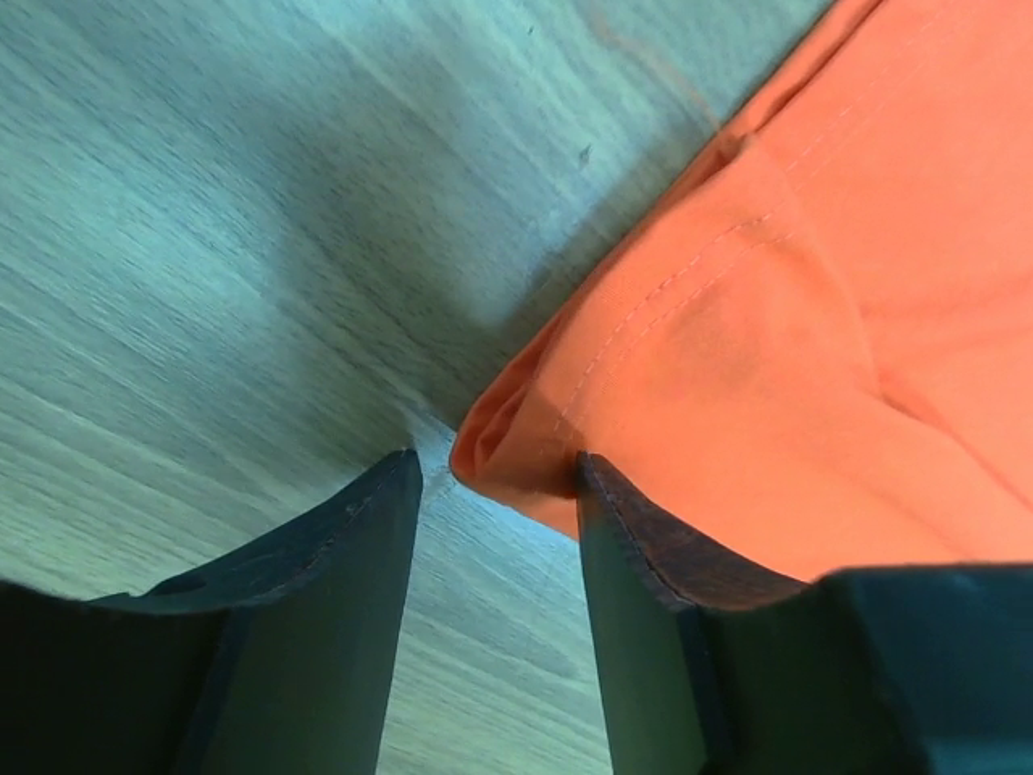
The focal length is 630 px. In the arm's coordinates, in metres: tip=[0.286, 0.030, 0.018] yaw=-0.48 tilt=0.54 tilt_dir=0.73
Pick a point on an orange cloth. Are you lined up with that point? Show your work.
Orange cloth: at (798, 356)
Going straight down, the gripper lands at: (496, 465)
Error right in the image ≈ 0.078 m
Error up in the image ≈ 0.021 m
Image right, in the arm's axes = (cos(yaw), sin(yaw)) = (cos(-0.48), sin(-0.48)) = (0.887, -0.462)
Image up, in the arm's axes = (-sin(yaw), cos(yaw)) = (0.462, 0.887)
Move = error right × image right + error up × image up = 0.078 × (0.887, -0.462) + 0.021 × (0.462, 0.887) = (0.079, -0.017) m
Target = tip + move = (0.286, 0.030) + (0.079, -0.017) = (0.365, 0.013) m
Distance to move = √(0.079² + (-0.017)²) = 0.081 m
Lined up (within 0.02 m)? 0.081 ≥ 0.02, so no
